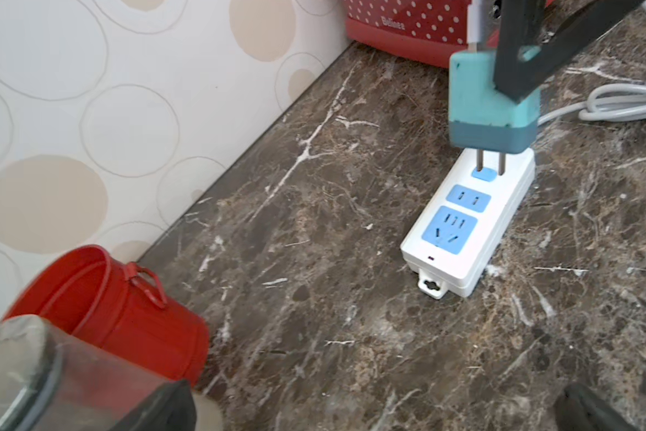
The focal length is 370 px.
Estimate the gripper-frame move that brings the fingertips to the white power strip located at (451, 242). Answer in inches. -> right by 2.4, down by 2.8, forward by 6.8
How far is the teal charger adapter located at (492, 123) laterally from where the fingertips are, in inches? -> right by 2.3
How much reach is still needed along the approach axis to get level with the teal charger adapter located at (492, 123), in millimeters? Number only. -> 115
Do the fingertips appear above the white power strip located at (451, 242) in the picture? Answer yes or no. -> No
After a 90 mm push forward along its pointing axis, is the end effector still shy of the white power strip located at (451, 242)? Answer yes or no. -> Yes
